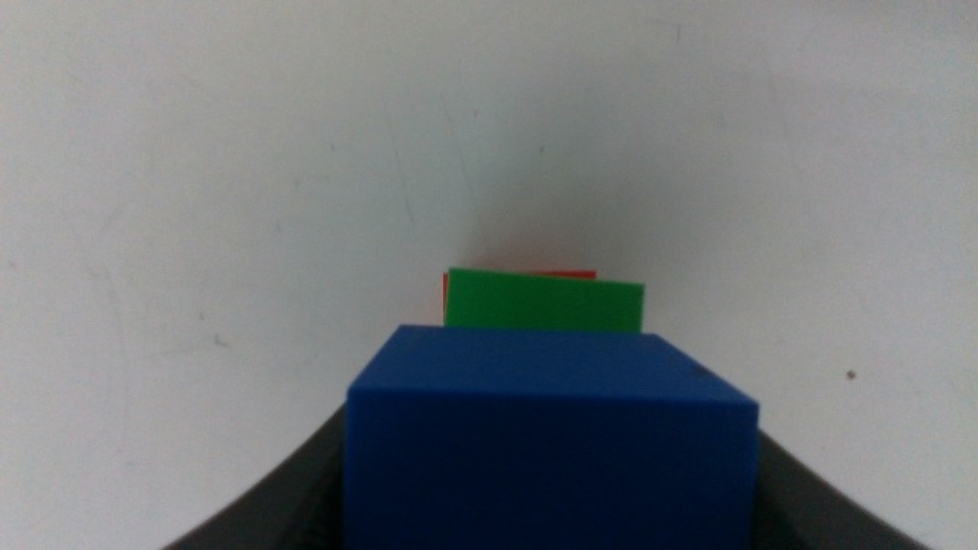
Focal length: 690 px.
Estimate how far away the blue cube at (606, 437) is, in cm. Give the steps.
Real span ≈ 5.7 cm
Endpoints: (346, 437), (757, 437)
Span in pixels = 757 - 346 = 411 px
Distance = focal length · real span / span in pixels = 690 · 5.7 / 411 = 9.6 cm
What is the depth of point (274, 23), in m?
0.27
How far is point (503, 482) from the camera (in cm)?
9.3
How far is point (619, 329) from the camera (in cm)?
18.8
